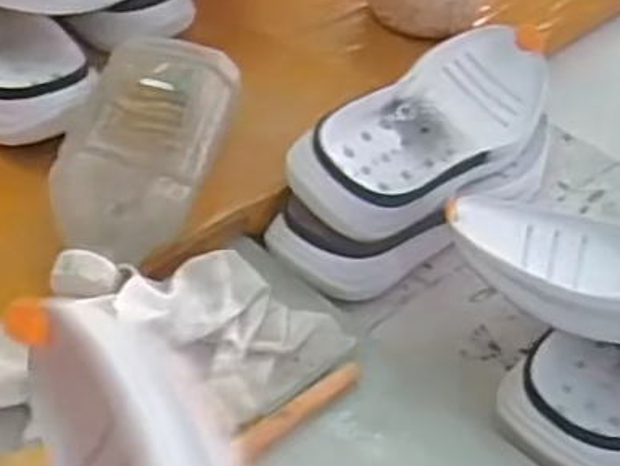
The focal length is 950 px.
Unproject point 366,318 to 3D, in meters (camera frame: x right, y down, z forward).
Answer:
(0.035, 0.056, 0.617)

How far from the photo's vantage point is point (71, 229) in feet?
1.85

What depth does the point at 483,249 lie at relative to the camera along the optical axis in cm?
58.8

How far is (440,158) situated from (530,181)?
0.294ft

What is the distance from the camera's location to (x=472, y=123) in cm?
70.5

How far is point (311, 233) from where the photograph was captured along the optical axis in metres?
0.64

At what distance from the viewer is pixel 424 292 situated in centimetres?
65.5

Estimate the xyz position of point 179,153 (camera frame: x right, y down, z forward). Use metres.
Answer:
(-0.083, -0.049, 0.594)

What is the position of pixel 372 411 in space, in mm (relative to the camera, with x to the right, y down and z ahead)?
(35, 104, 544)

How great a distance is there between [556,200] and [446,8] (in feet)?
0.60

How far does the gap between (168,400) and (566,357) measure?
1.195ft

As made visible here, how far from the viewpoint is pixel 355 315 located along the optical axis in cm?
61.5

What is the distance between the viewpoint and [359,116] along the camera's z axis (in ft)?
2.20

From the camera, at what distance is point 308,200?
0.63 m

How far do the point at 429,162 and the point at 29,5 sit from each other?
1.032ft

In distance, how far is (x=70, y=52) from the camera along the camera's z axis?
684 mm

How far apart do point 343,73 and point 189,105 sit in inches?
8.41

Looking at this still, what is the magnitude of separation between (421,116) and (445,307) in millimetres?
142
